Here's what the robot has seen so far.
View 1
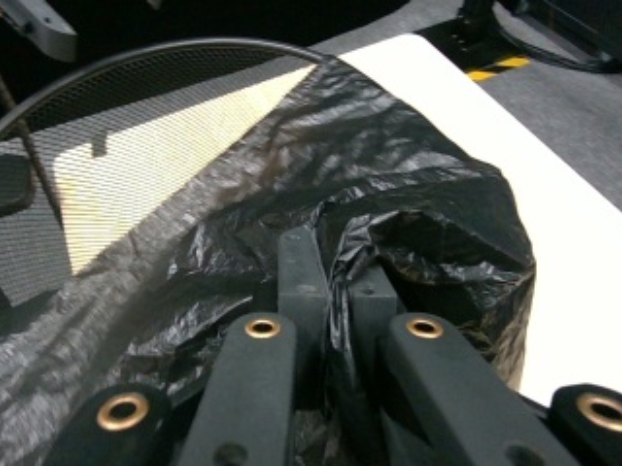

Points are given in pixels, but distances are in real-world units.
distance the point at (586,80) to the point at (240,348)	191.6 centimetres.
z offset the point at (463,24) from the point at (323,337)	156.1 centimetres.
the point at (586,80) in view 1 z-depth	159.4 centimetres.
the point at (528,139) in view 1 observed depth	57.5 centimetres.
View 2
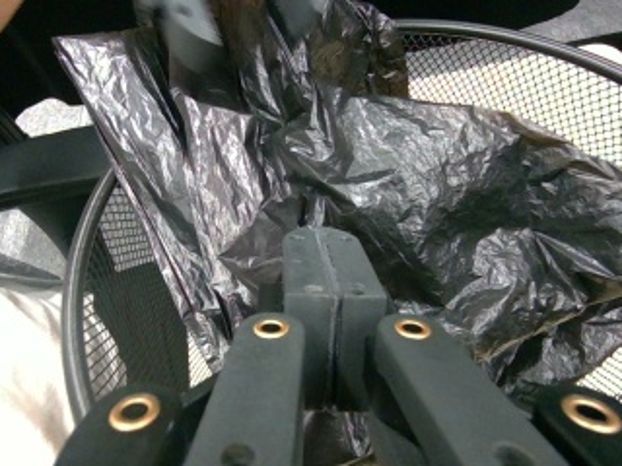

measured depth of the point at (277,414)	5.6 centimetres.
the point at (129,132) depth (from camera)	16.2 centimetres.
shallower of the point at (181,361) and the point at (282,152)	The point at (282,152).
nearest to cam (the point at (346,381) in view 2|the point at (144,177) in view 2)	The point at (346,381) in view 2.
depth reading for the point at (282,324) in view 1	7.2 centimetres.
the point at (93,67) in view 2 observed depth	16.0 centimetres.
